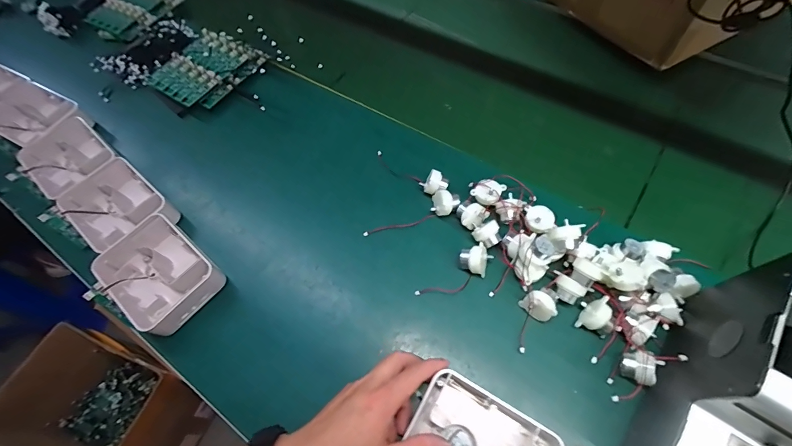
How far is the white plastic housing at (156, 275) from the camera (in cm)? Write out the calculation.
Edge pixels: (86, 295), (166, 218)
Physical size: about 13.5 cm
Apparent size = sqrt((166 - 86)^2 + (295 - 218)^2) = 111 px
Focal length: about 360 px
Distance from the camera = focal length * physical size / apparent size = 360 * 13.5 / 111 = 43.8 cm
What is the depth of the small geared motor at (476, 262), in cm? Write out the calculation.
Edge pixels: (459, 255), (486, 267)
Physical size: about 3.5 cm
Apparent size = sqrt((486 - 459)^2 + (267 - 255)^2) = 30 px
Distance from the camera = focal length * physical size / apparent size = 360 * 3.5 / 30 = 42.0 cm
